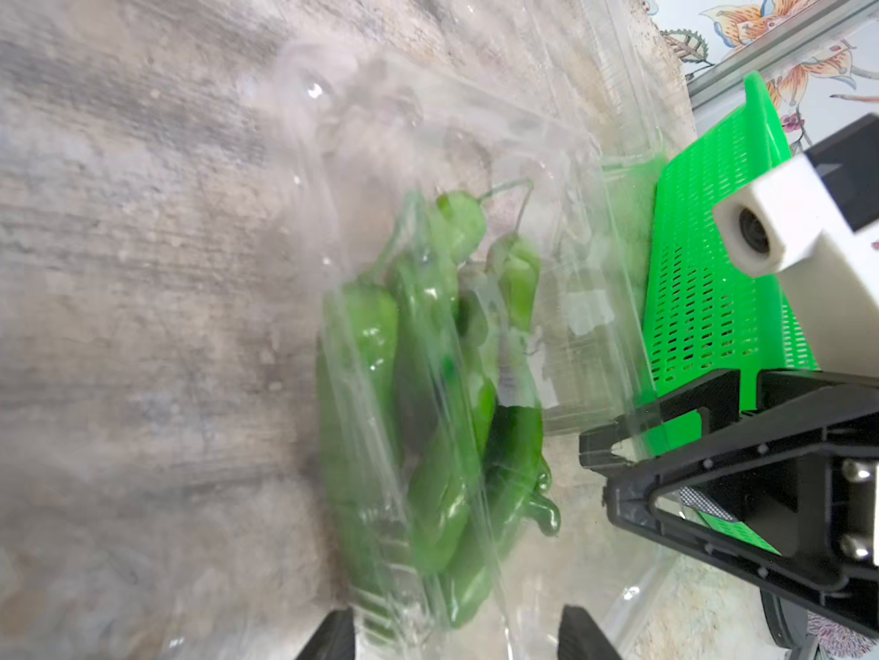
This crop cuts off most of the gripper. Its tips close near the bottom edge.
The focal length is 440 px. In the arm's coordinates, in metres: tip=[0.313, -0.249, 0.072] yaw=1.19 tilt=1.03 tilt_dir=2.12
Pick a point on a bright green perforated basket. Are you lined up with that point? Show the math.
Bright green perforated basket: pixel (722, 322)
Spot straight below the gripper: (319, 602)
Offset right in the image ~ 0.218 m
Offset up in the image ~ 0.134 m
Image right, in the arm's axes = (cos(yaw), sin(yaw)) = (cos(1.19), sin(1.19)) = (0.372, 0.928)
Image up, in the arm's axes = (-sin(yaw), cos(yaw)) = (-0.928, 0.372)
Move = offset right * image right + offset up * image up = 0.218 * (0.372, 0.928) + 0.134 * (-0.928, 0.372) = (-0.043, 0.252) m
New position = tip + move = (0.313, -0.249) + (-0.043, 0.252) = (0.270, 0.003) m
Length of the move = sqrt((-0.043)**2 + 0.252**2) = 0.256 m
Lined up (within 0.02 m)? 0.256 >= 0.02, so no
